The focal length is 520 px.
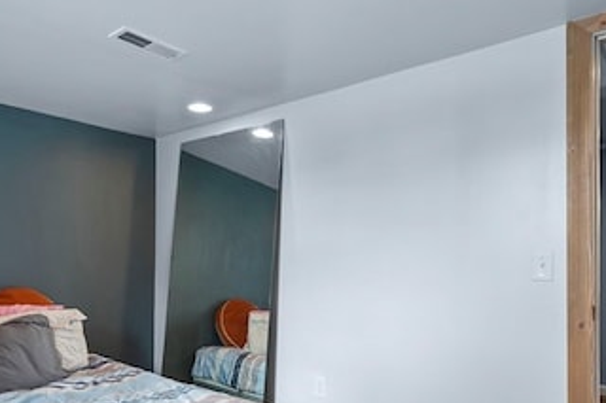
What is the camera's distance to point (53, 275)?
3.39m

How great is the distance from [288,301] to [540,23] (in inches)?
74.2

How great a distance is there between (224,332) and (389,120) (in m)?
1.72

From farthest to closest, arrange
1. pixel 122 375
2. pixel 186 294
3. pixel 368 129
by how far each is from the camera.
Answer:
pixel 186 294, pixel 368 129, pixel 122 375

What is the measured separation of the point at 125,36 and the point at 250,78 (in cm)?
75

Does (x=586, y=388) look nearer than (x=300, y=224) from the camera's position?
Yes

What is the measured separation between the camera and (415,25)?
7.76ft

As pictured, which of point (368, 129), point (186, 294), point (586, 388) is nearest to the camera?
point (586, 388)

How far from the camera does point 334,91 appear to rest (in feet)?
10.3

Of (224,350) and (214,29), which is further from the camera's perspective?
(224,350)

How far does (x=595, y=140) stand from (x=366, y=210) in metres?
1.08

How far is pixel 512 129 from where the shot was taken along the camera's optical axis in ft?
8.14

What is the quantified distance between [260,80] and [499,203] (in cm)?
140

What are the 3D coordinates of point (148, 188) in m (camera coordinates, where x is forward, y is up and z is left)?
(4.09, 0.09, 1.24)

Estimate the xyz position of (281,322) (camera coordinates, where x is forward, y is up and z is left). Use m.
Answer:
(3.19, -0.77, 0.14)

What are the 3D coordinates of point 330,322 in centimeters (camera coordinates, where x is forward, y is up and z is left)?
(295, -71, -15)

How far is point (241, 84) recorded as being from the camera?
3017 millimetres

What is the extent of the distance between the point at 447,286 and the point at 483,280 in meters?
0.17

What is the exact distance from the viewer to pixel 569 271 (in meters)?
2.22

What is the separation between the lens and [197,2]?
2.12 meters

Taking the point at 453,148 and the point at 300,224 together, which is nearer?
the point at 453,148

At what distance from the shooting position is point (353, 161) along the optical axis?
2.99 meters

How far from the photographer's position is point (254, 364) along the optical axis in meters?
3.20
